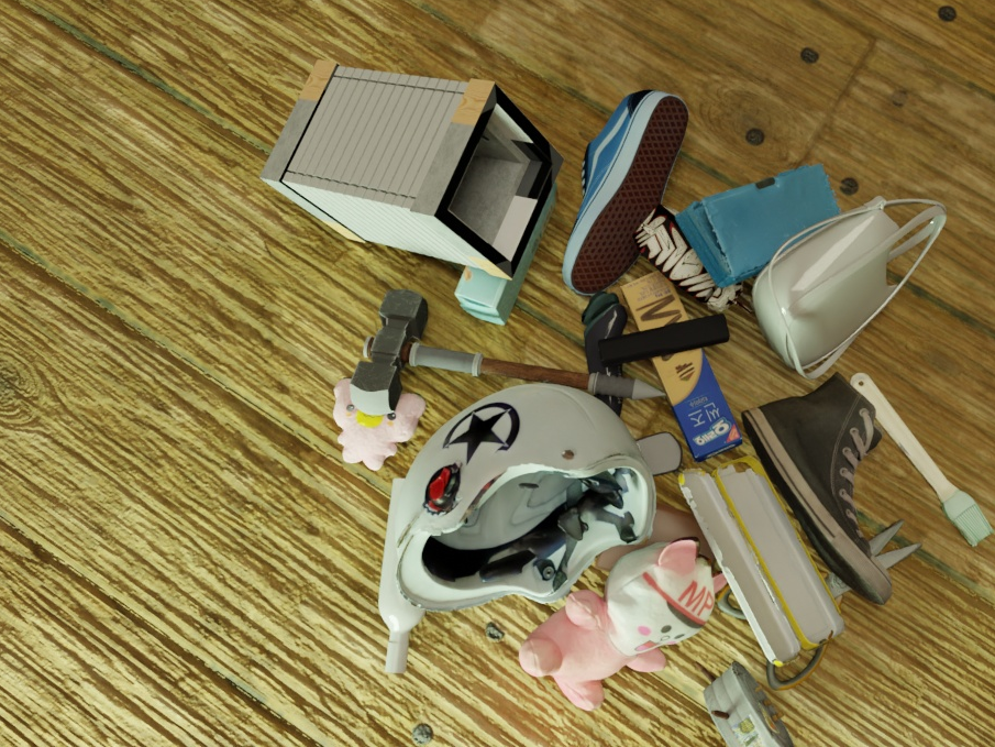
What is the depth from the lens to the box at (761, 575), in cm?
101.2
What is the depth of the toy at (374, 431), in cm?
108.7
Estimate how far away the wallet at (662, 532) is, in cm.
106.7
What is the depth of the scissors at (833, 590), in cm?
104.9
